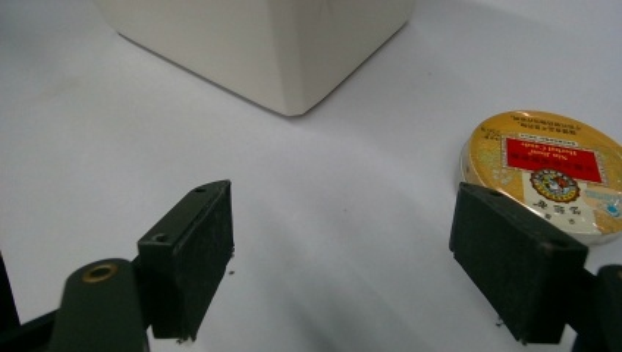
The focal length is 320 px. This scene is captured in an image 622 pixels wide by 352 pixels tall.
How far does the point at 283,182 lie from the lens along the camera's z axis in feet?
0.559

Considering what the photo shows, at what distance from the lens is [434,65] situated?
22.2cm

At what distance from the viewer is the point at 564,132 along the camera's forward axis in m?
0.148

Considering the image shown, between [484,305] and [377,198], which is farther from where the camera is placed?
[377,198]

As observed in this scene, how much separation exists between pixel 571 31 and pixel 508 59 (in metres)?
0.064

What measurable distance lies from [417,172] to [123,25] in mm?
242

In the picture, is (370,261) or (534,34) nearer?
(370,261)

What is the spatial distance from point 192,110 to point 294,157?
80 mm

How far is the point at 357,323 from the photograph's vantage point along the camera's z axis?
0.417ft

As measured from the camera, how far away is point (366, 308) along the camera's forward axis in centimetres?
13.0

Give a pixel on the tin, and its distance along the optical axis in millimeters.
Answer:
(547,172), 136 millimeters

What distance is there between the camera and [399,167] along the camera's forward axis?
0.563ft

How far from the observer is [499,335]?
0.398 feet

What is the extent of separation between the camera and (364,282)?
0.448 ft

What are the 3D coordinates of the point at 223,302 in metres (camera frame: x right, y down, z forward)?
(-0.037, 0.054, 0.135)

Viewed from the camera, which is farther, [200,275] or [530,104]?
[530,104]

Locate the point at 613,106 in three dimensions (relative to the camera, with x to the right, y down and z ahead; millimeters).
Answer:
(182, -42, 189)

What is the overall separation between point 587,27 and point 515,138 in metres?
0.172
